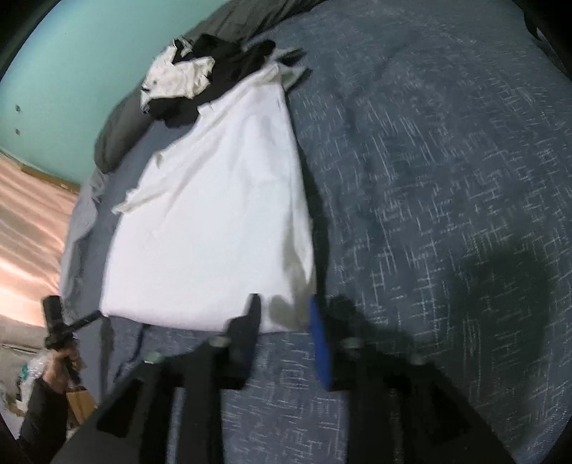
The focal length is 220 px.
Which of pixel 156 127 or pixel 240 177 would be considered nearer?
pixel 240 177

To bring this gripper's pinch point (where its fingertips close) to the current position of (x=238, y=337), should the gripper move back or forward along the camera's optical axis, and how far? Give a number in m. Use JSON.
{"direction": "back", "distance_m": 0.046}

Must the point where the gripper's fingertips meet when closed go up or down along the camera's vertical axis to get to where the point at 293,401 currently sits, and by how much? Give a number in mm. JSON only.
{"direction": "down", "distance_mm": 68}

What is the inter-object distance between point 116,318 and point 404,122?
21.39 inches

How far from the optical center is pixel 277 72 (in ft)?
0.704

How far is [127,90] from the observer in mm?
673

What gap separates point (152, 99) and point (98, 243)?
54.5 centimetres

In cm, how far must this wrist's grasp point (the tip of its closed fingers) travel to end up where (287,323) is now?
1.3

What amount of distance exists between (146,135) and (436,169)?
926mm

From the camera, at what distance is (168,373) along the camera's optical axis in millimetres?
65

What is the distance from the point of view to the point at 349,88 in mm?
173

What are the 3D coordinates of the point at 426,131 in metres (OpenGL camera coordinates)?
(0.100, 0.082, -0.121)

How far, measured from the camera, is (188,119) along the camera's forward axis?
1.295 feet

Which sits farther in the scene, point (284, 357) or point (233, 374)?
point (284, 357)

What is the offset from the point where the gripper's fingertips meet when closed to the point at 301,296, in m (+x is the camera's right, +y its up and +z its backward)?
(0.008, 0.006, -0.005)

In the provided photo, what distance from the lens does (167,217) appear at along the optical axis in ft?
0.877

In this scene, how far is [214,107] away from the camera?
284 mm

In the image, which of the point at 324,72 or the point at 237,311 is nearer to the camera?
the point at 237,311

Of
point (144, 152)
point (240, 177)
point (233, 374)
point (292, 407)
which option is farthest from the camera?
point (144, 152)

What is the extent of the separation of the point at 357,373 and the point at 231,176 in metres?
0.197

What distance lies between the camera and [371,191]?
135 millimetres

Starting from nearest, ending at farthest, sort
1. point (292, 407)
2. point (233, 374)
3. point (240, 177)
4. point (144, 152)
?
point (233, 374), point (292, 407), point (240, 177), point (144, 152)

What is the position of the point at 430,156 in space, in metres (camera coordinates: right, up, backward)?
(0.094, 0.059, -0.116)

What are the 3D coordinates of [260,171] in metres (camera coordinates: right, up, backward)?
(-0.023, 0.062, -0.180)

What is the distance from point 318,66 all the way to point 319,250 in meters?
0.241

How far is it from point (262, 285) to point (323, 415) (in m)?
0.097

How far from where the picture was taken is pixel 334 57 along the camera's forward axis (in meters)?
0.203
